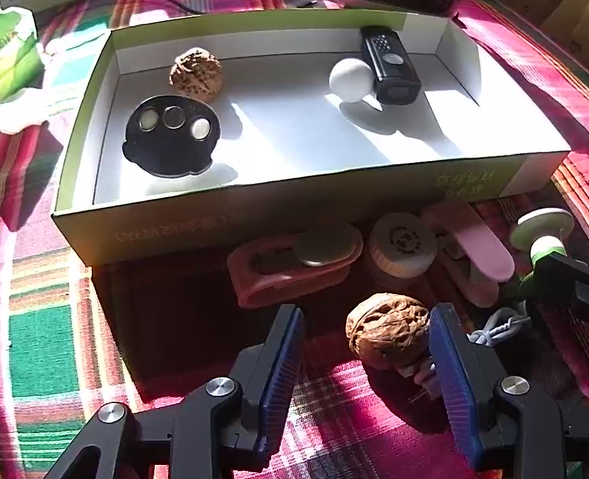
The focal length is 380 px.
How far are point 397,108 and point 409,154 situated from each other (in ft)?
0.13

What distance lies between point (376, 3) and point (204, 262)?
26.2 cm

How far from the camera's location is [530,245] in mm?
140

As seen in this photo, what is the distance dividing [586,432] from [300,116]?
0.629ft

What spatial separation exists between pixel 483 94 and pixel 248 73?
15.4cm

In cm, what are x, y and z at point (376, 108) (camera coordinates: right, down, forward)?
(4.7, -7.8, 21.0)

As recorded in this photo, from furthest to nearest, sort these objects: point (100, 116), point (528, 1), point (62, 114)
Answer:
point (528, 1), point (62, 114), point (100, 116)

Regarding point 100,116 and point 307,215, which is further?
point 100,116

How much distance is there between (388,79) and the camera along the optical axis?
194 mm

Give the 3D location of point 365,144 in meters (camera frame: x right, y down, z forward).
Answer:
(0.037, -0.050, 0.191)

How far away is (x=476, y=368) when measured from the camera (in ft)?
0.26

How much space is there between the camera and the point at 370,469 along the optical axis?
11.1cm

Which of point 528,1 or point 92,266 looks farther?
point 528,1

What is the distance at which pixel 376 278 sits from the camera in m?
0.14

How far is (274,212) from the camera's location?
0.14 meters

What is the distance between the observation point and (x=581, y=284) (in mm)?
104

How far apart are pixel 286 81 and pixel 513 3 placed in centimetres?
67.2

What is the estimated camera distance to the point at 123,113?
194 millimetres

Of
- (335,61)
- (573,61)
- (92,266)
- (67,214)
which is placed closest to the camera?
(67,214)

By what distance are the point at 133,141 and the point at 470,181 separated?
157 millimetres

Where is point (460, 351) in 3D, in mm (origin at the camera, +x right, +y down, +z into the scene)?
(40, 29, 85)

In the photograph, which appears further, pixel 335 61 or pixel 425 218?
pixel 335 61

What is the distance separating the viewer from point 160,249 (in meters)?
0.15
